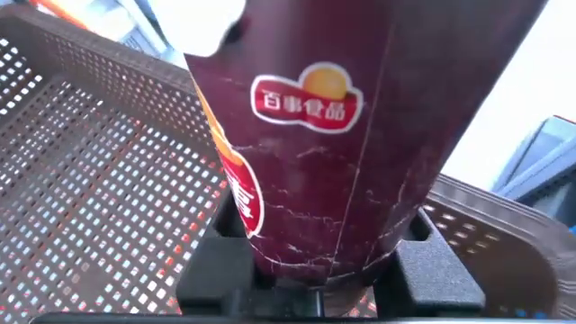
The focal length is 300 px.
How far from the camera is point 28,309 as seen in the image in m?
0.263

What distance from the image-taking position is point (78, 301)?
25.9cm

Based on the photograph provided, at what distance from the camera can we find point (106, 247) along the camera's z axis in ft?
0.907

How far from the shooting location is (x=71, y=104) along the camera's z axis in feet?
1.187

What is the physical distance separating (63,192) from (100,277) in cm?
11.2

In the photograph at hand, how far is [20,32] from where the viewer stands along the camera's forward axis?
345 mm

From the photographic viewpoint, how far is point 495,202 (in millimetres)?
158

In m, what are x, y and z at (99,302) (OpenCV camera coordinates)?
(-0.165, 0.120, 0.255)

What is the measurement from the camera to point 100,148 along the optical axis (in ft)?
1.072

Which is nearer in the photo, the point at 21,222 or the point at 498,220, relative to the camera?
the point at 498,220

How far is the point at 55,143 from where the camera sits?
341 millimetres

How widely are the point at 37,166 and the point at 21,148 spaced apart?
1.63 inches

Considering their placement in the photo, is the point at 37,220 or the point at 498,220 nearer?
the point at 498,220

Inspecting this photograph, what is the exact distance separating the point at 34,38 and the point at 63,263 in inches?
10.34

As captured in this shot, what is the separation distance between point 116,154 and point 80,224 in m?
0.079

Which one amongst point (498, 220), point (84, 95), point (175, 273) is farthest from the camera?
point (84, 95)

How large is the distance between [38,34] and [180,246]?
0.299 metres

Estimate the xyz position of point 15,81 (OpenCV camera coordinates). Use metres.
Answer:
(-0.346, -0.108, 0.371)

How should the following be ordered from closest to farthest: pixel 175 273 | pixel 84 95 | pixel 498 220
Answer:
pixel 498 220
pixel 175 273
pixel 84 95

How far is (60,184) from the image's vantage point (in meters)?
0.317

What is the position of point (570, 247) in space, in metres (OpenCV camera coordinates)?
(0.138, 0.040, 0.142)

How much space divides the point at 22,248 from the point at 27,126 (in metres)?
0.157
